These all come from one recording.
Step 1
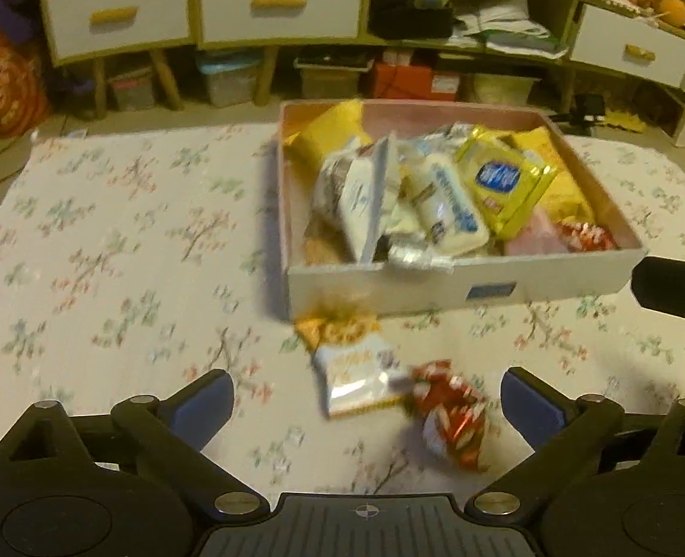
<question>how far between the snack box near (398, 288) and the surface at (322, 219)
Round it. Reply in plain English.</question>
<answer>About 3 inches.</answer>
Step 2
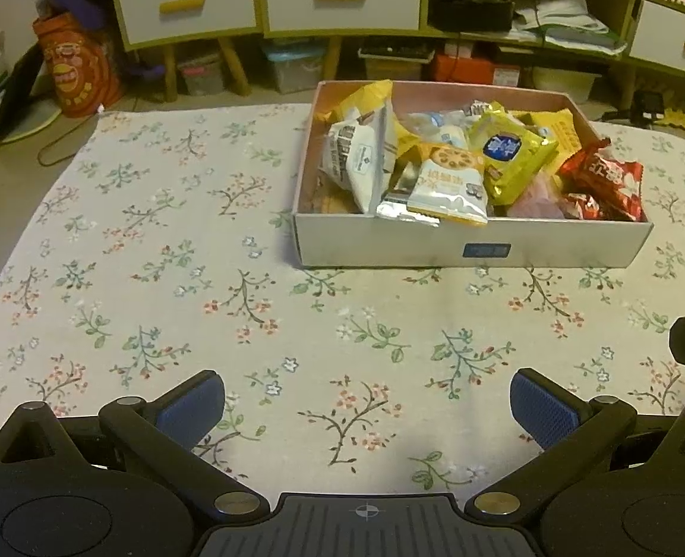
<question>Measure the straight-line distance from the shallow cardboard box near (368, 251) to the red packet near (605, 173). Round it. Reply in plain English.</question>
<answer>Close to 7 inches.</answer>
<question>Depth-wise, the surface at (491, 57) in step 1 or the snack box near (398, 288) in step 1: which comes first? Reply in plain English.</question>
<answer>The snack box near (398, 288) in step 1 is closer.</answer>
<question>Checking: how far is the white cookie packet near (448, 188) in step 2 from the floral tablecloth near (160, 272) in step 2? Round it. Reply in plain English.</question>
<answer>Looks like 8 inches.</answer>
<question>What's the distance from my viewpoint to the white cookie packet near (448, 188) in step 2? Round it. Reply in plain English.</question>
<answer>Close to 11 inches.</answer>
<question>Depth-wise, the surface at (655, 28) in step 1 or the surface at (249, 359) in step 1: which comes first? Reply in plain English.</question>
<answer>Going with the surface at (249, 359) in step 1.</answer>
